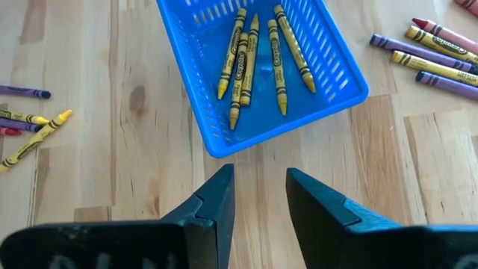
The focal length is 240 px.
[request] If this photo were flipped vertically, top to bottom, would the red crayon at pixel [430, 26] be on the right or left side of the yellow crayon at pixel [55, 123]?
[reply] right
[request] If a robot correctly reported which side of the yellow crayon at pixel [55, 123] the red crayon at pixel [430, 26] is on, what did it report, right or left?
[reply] right
